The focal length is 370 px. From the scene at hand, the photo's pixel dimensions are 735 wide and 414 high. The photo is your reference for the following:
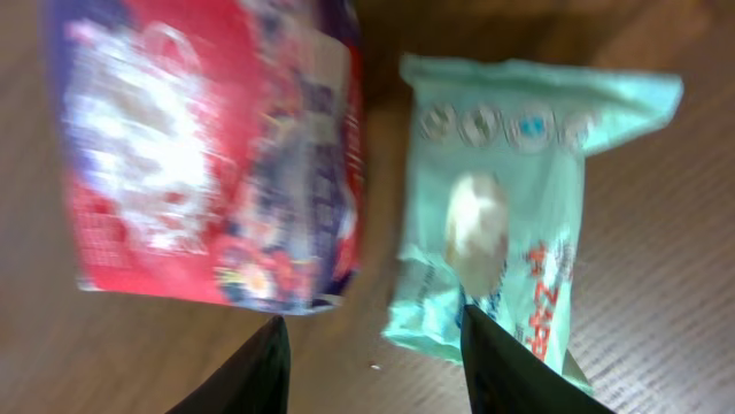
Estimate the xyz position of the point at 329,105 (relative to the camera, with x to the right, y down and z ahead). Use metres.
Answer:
(-0.012, -0.034, 0.128)

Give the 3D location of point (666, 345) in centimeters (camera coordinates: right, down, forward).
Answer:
(12.3, 5.7, 15.0)

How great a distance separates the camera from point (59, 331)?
268 mm

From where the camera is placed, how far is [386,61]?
0.162m

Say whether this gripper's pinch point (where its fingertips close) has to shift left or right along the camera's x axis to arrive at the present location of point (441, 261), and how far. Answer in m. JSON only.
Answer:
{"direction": "right", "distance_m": 0.032}

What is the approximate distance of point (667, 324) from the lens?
0.149 m

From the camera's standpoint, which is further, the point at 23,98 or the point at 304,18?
the point at 23,98

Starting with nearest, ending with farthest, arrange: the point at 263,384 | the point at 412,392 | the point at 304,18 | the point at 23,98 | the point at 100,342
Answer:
the point at 263,384 < the point at 304,18 < the point at 412,392 < the point at 23,98 < the point at 100,342

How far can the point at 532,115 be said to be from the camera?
0.441 ft

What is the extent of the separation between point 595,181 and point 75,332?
0.335m

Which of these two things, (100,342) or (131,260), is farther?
(100,342)

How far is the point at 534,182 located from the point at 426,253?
0.169ft

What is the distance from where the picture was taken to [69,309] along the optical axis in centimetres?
26.0

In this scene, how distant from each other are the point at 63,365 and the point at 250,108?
11.16 inches

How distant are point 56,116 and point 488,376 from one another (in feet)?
0.912

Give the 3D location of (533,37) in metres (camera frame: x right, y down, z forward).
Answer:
(0.066, -0.065, 0.143)

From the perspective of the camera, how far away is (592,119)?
131 mm

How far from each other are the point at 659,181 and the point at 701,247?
0.030 metres

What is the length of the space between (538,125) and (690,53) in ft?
0.189

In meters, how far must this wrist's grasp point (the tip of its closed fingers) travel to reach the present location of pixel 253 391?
0.035

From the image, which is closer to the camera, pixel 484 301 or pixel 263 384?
pixel 263 384

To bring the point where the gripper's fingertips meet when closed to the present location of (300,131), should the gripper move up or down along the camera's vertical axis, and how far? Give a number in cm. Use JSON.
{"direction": "up", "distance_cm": 5.9}

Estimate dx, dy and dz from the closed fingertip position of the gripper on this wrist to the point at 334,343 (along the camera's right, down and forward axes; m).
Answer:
(-0.015, 0.039, 0.104)

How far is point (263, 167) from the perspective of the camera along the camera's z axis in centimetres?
12.6

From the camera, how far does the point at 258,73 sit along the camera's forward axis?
12.0cm

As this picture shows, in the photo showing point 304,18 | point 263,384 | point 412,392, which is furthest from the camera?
point 412,392

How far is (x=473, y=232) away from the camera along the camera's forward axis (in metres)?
0.146
